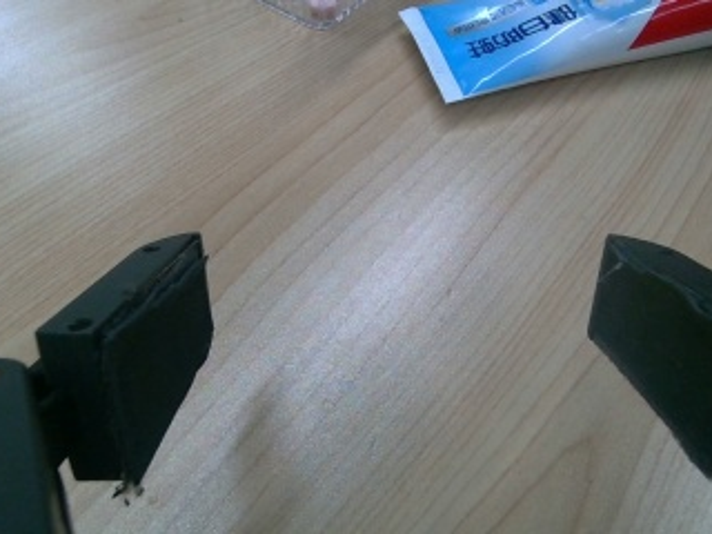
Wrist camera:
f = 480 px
Say whether the surface at 161,272 sits closer to the lens than the surface at 604,225 does. Answer in JSON.
=> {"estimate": true}
Does the surface at 319,65 lie beyond 20 inches of the camera? Answer in JSON.
=> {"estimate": false}
Could you estimate how far the surface at 112,174 is from the camera? In inches, please. A rough figure will do. Answer in JSON.
=> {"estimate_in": 7}
